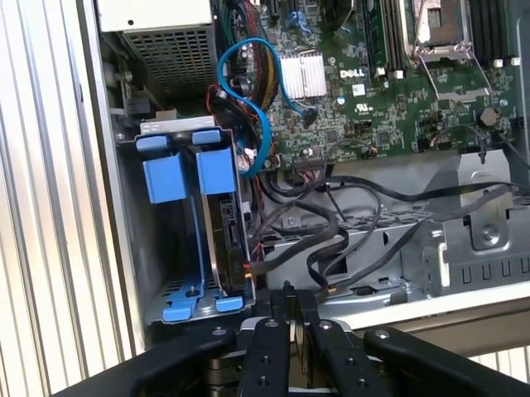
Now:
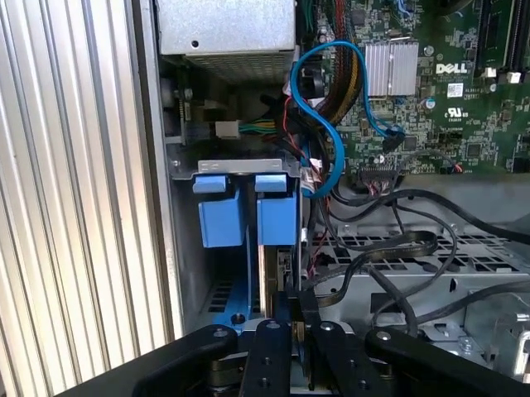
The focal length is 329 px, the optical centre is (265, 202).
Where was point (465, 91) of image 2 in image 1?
[367, 90]
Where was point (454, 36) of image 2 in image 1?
[348, 49]
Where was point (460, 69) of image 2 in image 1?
[358, 74]
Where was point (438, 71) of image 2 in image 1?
[342, 76]
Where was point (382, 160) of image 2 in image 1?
[311, 153]
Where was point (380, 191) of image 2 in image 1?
[314, 179]
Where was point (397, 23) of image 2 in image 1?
[303, 42]
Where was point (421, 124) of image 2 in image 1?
[337, 119]
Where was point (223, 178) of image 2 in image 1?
[163, 137]
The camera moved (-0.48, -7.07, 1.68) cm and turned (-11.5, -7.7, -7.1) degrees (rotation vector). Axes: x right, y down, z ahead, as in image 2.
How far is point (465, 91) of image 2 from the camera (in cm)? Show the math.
Match in image 1: (367, 90)
Lens distortion: small
With the camera's turn undone = (367, 90) rotated by (11.5, 7.7, 7.1) degrees = (451, 20)
Disparity in y = 20 - 91 = -71 px
Pixels from centre = 20 - 202 = -182 px
Depth = (focal length * move down - pixels from centre * move ahead) / disparity = (329 * (-7.07) - (-182) * 1.68) / (-71) = (-2326.03 - (-305.76)) / (-71) = -2020.27 / (-71) = 28.5 cm
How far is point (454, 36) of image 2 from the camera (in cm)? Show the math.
Match in image 1: (348, 49)
Lens distortion: small
With the camera's turn undone = (348, 49) rotated by (11.5, 7.7, 7.1) degrees = (438, -35)
Disparity in y = -35 - 36 = -71 px
Pixels from centre = -35 - 202 = -237 px
Depth = (focal length * move down - pixels from centre * move ahead) / disparity = (329 * (-7.07) - (-237) * 1.68) / (-71) = (-2326.03 - (-398.16)) / (-71) = -1927.87 / (-71) = 27.2 cm
